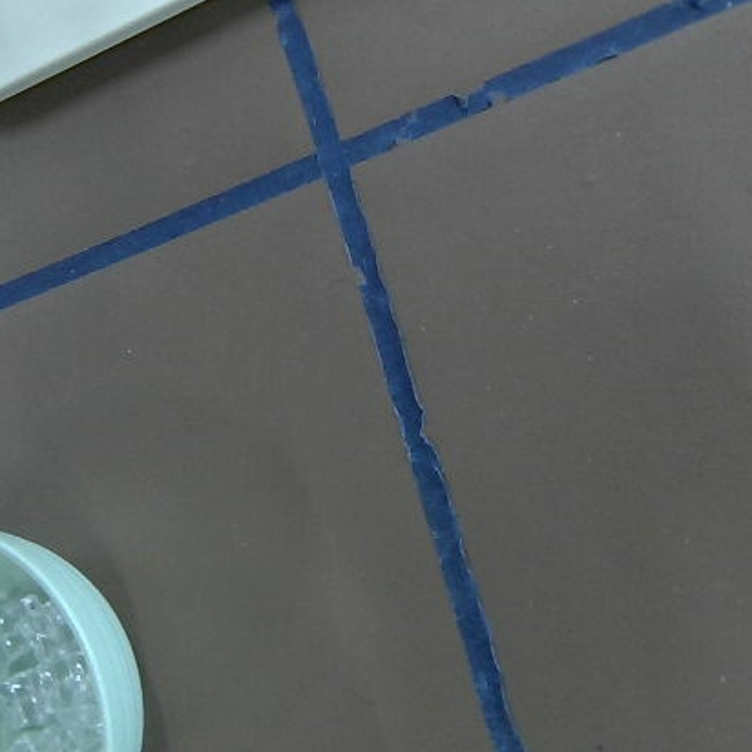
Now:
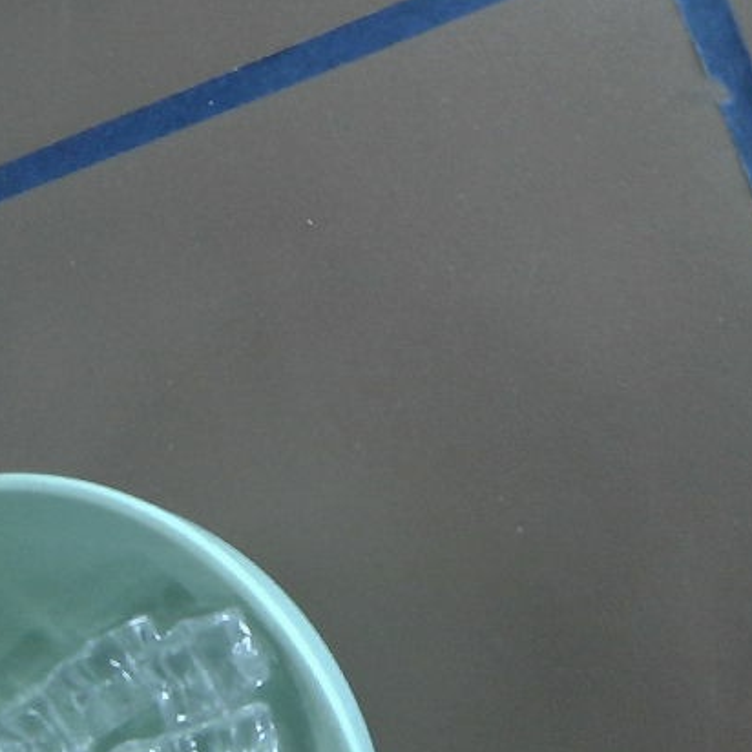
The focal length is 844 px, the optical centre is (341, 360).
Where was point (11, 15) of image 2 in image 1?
out of view
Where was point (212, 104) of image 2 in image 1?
[73, 272]
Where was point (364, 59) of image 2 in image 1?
[160, 246]
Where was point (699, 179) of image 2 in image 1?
[346, 332]
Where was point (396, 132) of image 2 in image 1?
[179, 295]
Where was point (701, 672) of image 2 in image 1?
[336, 627]
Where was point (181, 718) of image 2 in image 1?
[49, 653]
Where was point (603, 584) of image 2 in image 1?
[286, 576]
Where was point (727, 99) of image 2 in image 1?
[362, 282]
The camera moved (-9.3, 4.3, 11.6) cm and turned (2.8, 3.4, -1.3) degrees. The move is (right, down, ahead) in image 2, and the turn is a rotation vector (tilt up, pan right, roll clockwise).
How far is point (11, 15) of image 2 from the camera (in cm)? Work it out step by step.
Match in image 1: out of view, so can't triangulate
Depth ≈ 23.2 cm
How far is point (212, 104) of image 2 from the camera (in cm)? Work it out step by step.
Match in image 1: (73, 272)
Lens distortion: small
Without the rotation = (73, 272) rotated by (-2.8, -3.4, 1.3) degrees = (20, 305)
Disparity in y = 305 - 104 = 201 px
Pixels from centre = 305 - 360 = -55 px
Depth = (focal length * move down - pixels from centre * move ahead) / disparity = (844 * 4.3 - (-55) * 11.6) / 201 = (3629.2 - (-638)) / 201 = 4267.2 / 201 = 21.2 cm
